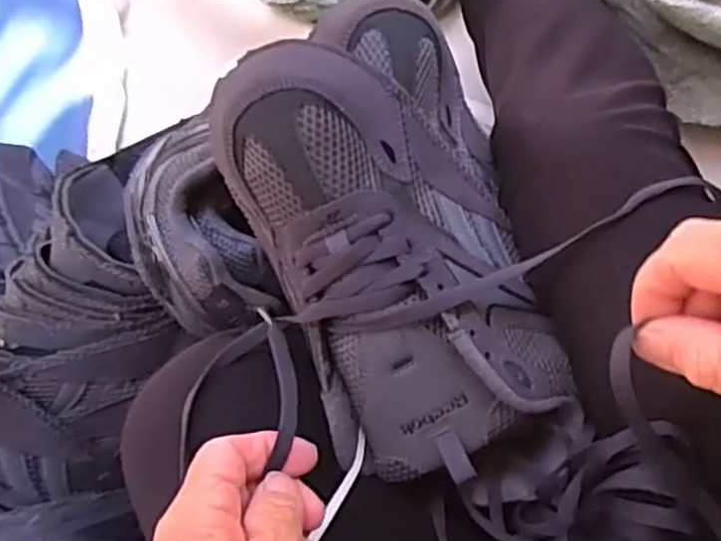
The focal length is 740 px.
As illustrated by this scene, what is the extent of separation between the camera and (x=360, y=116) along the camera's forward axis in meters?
0.337

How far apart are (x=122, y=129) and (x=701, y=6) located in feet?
1.874

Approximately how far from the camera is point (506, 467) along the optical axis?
38.1 centimetres

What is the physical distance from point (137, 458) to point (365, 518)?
0.118 m

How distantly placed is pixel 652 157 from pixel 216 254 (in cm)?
23.6

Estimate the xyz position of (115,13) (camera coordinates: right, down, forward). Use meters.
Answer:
(-0.253, -0.270, 0.815)

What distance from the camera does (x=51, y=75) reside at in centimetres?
82.6

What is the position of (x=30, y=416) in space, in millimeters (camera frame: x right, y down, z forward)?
(-197, 89, 469)

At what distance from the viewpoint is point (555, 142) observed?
1.176 feet

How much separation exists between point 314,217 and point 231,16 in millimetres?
444

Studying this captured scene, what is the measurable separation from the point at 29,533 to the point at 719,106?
0.610 m

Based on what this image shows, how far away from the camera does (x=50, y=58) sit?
0.829 meters

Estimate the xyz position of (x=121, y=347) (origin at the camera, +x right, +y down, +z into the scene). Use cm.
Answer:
(-14.6, 4.9, 47.6)

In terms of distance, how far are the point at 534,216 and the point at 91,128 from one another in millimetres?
580

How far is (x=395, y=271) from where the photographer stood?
1.087ft

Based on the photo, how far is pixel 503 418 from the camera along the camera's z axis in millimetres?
339

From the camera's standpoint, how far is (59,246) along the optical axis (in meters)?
0.513

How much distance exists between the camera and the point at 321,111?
1.076ft
